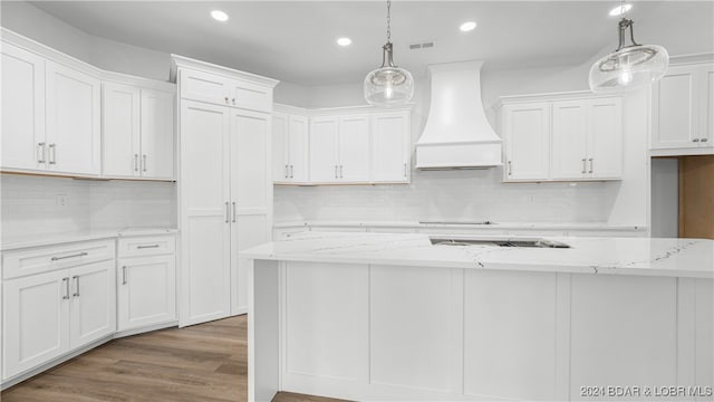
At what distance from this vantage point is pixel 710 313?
4.77 feet

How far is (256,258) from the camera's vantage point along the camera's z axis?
1707 mm

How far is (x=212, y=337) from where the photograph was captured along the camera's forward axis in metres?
2.78

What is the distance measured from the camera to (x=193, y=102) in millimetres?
3057

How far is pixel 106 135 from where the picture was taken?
288cm

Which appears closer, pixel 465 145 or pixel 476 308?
pixel 476 308

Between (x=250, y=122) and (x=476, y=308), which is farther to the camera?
(x=250, y=122)

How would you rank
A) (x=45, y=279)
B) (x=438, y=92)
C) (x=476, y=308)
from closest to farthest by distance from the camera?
1. (x=476, y=308)
2. (x=45, y=279)
3. (x=438, y=92)

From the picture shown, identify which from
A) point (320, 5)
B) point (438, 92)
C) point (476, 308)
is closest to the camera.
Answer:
point (476, 308)

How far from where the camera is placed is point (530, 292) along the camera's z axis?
1.63 m

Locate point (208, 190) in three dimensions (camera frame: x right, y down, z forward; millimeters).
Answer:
(-1486, -106, 3146)

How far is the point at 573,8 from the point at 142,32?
4.05 meters

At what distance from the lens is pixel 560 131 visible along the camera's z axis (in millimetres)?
3662

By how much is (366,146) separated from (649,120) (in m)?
3.03

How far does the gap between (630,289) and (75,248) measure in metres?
3.59

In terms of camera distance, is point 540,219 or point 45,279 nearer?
point 45,279

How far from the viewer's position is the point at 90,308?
2.51 metres

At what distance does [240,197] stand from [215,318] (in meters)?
1.25

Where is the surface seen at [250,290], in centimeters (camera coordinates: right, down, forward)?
(-59, 50, 176)

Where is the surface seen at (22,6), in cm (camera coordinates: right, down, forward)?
(-276, -161, 260)

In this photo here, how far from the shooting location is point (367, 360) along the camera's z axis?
184 centimetres

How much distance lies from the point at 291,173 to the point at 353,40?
1808 millimetres

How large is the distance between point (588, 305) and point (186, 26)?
3.84m
